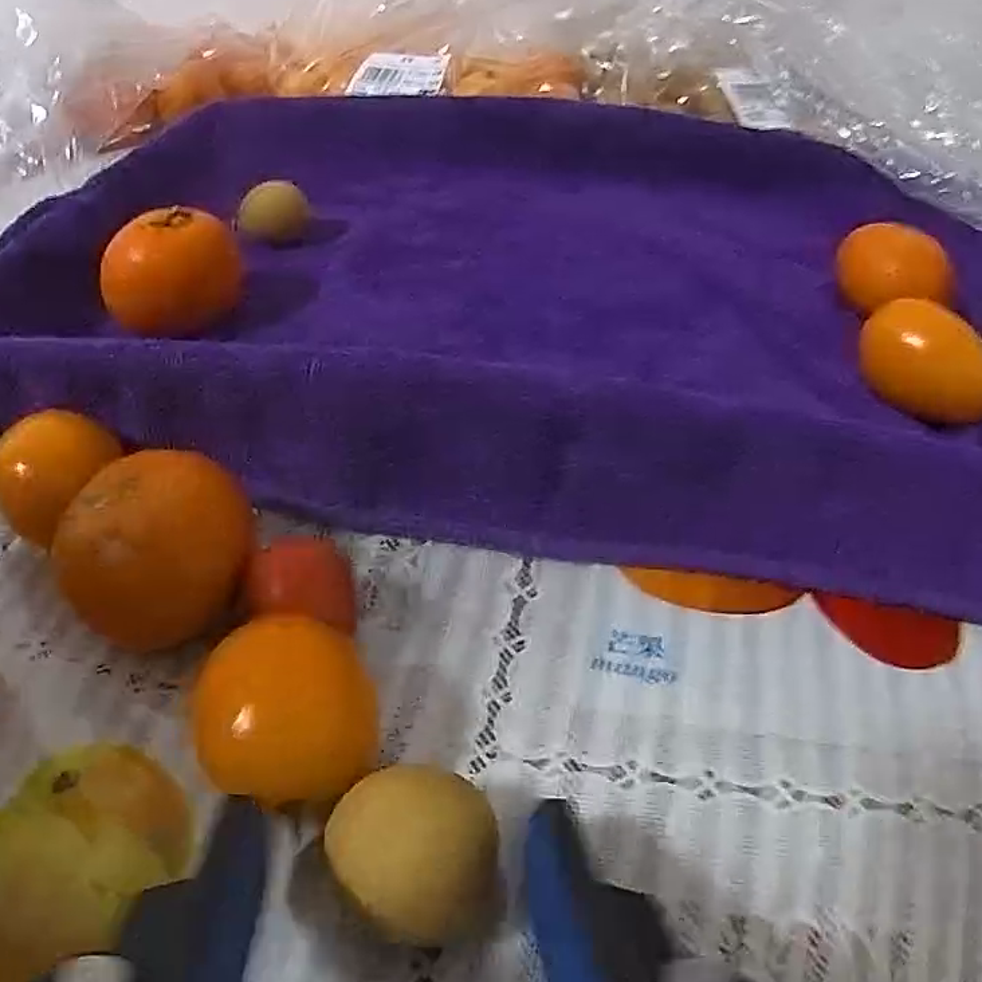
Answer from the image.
* **required jaw opening for the small yellow-green fruit near [412, 839]:** 23 mm.
* **depth to the small yellow-green fruit near [412, 839]:** 106 mm.
